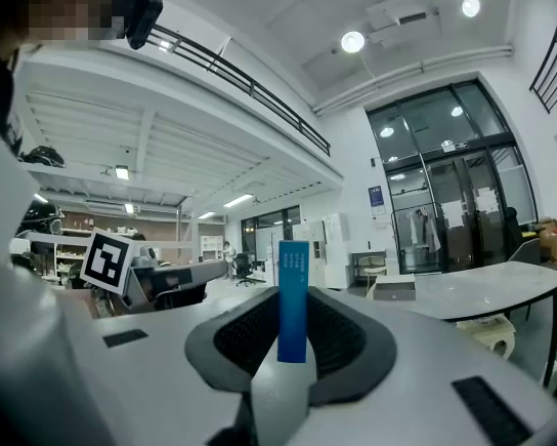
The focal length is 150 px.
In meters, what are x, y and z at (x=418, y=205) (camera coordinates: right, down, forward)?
(2.799, -0.323, 2.401)

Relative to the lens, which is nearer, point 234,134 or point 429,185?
point 234,134

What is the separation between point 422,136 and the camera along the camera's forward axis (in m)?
2.37

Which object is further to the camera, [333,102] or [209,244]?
[209,244]

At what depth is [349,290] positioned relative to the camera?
273.2cm

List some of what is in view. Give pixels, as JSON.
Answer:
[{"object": "bandage box", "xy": [294, 299]}]

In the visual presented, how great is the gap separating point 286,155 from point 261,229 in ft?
12.92

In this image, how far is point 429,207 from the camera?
2.31m

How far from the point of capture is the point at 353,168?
3.30 m

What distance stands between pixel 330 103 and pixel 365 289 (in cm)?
452.9

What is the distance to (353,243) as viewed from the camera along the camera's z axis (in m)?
3.24

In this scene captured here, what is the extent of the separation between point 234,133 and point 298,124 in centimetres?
174.0

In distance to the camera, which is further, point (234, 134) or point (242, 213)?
point (242, 213)

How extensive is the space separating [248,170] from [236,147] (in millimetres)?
749

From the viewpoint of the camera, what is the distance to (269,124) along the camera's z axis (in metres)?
1.80

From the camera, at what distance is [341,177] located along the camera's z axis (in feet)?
11.28

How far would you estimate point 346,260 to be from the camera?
2901 millimetres

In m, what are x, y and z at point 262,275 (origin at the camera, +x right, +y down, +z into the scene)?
(-0.563, 1.805, 5.266)
